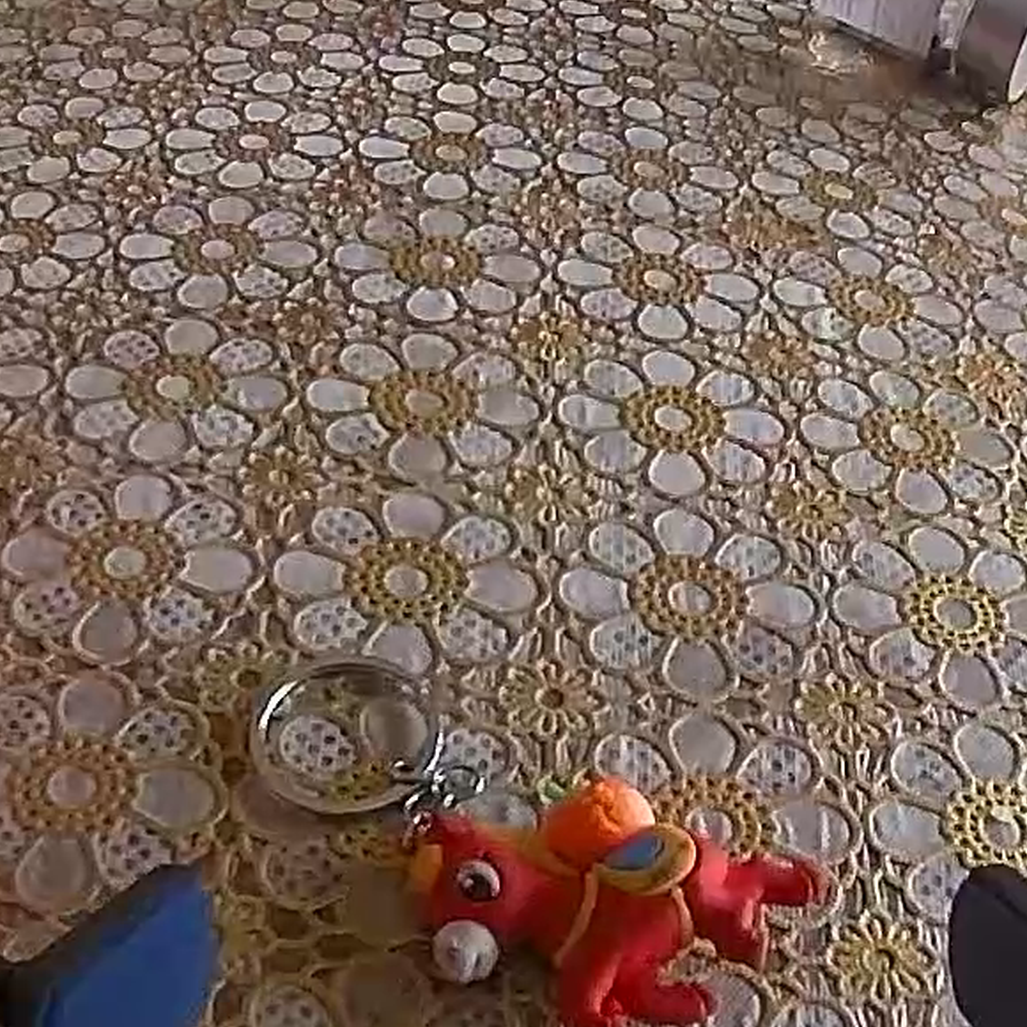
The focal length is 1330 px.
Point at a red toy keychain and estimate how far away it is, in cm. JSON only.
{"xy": [613, 893], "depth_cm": 17.4}
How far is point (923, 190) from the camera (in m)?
0.33
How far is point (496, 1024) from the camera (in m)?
0.18
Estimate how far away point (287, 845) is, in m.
0.19
